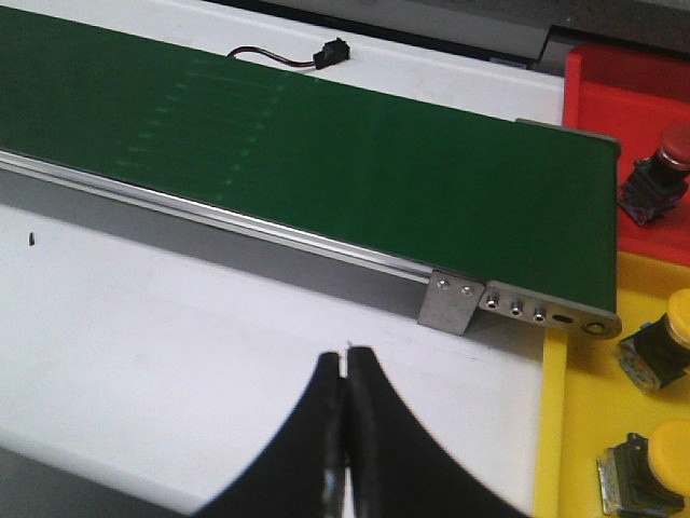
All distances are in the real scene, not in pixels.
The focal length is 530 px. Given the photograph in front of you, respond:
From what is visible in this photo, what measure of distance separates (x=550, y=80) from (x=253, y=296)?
0.381 m

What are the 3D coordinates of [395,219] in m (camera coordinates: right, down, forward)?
(0.035, -0.018, 0.349)

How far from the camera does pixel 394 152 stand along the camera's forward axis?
1.261ft

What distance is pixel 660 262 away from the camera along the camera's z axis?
0.384 m

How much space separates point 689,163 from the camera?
385mm

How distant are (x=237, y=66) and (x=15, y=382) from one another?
0.279 m

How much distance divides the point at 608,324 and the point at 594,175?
117mm

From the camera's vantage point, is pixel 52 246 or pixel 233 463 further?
pixel 52 246

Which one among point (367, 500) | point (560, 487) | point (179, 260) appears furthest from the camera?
point (179, 260)

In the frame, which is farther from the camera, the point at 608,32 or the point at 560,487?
the point at 608,32

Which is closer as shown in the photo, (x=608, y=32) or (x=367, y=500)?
(x=367, y=500)

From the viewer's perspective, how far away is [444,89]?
537 millimetres

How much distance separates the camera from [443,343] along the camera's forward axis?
14.79 inches

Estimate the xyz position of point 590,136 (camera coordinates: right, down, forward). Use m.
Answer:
(0.186, -0.082, 0.400)

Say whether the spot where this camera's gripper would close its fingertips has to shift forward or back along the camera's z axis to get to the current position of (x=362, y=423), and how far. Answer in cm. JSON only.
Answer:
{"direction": "back", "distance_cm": 3.3}

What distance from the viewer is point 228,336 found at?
1.221ft

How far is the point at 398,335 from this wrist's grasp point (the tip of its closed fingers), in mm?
267

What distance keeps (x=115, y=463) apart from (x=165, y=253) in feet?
0.505

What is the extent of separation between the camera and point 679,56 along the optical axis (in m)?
0.508

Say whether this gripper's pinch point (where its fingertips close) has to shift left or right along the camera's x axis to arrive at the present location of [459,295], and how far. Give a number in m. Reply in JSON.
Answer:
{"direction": "right", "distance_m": 0.072}

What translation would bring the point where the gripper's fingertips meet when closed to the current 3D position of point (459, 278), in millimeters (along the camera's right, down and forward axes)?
(70, -12, 212)

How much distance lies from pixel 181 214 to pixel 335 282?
12.2 cm

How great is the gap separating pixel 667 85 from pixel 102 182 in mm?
521

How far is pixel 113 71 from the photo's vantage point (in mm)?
423

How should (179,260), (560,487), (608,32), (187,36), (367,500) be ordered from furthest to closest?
(187,36) > (608,32) > (179,260) > (560,487) > (367,500)

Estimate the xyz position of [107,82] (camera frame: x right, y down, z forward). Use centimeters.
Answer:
(-18.2, -12.7, 41.5)

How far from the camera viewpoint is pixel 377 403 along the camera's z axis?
0.088 metres
